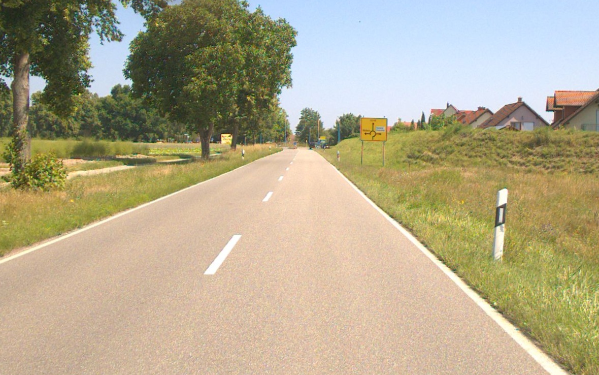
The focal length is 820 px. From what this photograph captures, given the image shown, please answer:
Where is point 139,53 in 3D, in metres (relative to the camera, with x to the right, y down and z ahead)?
(-11.13, -8.93, 57.12)

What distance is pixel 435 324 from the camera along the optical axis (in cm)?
708

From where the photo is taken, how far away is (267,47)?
196 ft

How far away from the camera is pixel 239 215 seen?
17148mm

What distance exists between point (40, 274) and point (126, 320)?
3.03 metres

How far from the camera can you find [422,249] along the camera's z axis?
39.6 ft

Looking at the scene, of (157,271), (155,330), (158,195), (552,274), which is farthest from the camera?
(158,195)

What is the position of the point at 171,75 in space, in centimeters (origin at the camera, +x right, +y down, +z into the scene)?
(-898, -748, 5768)

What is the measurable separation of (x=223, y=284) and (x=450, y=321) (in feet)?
8.85

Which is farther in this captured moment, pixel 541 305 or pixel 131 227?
pixel 131 227

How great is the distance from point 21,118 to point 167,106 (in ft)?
121

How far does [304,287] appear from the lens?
28.3 feet

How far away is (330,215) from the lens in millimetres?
17488

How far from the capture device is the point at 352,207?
20068mm

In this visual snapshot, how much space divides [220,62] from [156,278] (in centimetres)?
4550

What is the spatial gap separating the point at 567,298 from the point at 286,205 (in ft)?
41.1

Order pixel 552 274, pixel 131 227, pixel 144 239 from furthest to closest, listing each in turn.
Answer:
pixel 131 227, pixel 144 239, pixel 552 274

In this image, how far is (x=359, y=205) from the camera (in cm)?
2102

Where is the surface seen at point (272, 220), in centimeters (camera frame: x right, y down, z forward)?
(-52, 61, 1599)

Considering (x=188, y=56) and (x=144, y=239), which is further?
(x=188, y=56)

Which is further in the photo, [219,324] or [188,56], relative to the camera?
[188,56]

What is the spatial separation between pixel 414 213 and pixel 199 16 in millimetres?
41837

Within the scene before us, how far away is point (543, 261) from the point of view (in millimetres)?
9747
